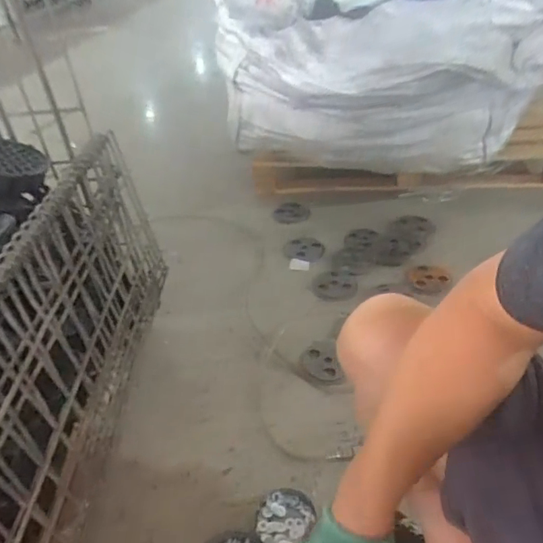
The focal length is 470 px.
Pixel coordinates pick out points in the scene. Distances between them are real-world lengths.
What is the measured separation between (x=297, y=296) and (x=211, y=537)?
0.625 metres

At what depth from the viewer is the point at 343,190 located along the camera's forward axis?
1.628 meters

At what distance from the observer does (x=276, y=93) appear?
1383 mm

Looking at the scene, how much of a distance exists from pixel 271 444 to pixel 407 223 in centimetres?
82.2

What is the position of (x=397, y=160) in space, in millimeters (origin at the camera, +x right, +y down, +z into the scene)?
(367, -322, 1365)

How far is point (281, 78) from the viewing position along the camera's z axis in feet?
4.309

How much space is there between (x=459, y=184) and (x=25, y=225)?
1336 millimetres

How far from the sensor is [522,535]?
1.560 ft

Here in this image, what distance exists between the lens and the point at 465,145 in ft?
4.430

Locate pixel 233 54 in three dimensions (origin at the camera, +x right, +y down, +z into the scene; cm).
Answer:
(-12.3, -70.4, 152.4)

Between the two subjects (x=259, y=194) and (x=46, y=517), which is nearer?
(x=46, y=517)

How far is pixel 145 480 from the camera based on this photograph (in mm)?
870

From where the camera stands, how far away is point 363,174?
64.14 inches

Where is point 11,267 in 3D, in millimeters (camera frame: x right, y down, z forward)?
(-309, -4, 558)

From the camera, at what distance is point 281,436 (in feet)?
3.123

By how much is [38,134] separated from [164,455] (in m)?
0.652

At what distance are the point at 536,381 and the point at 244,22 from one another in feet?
4.689

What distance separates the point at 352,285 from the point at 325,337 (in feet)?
0.696

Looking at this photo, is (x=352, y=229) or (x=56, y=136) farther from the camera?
(x=352, y=229)

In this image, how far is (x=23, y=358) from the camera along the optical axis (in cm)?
58.0

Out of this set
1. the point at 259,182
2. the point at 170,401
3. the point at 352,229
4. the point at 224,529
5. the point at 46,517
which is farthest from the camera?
the point at 259,182

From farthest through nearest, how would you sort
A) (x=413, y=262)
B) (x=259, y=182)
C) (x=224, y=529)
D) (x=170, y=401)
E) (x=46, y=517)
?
(x=259, y=182) > (x=413, y=262) > (x=170, y=401) > (x=224, y=529) > (x=46, y=517)

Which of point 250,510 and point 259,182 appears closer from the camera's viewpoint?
point 250,510
